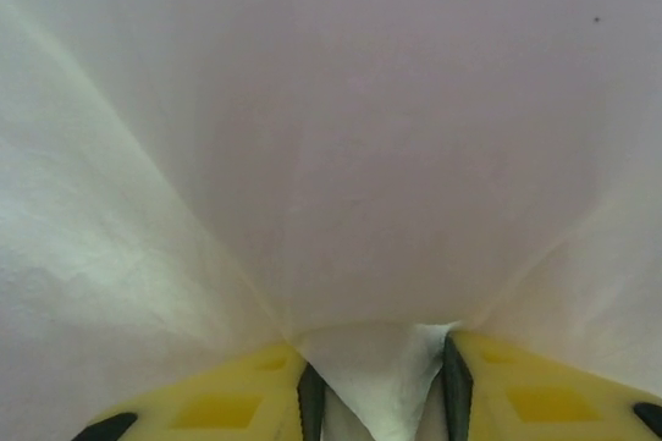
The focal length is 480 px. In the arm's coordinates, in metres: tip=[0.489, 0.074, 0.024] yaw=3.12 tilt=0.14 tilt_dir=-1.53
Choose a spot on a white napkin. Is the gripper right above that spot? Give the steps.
White napkin: pixel (371, 120)
Going straight down, the gripper lands at: (383, 357)
Offset right in the image ~ -0.001 m
Offset up in the image ~ 0.048 m
Image right, in the arm's axes = (cos(yaw), sin(yaw)) = (cos(3.12), sin(3.12)) = (-1.000, 0.022)
Image up, in the arm's axes = (-sin(yaw), cos(yaw)) = (-0.022, -1.000)
Move = offset right * image right + offset up * image up = -0.001 * (-1.000, 0.022) + 0.048 * (-0.022, -1.000) = (0.000, -0.048) m
Target = tip + move = (0.489, 0.074) + (0.000, -0.048) = (0.489, 0.026) m
Distance to move = sqrt(0.000**2 + (-0.048)**2) = 0.048 m
Lined up (within 0.02 m)? 0.048 >= 0.02, so no
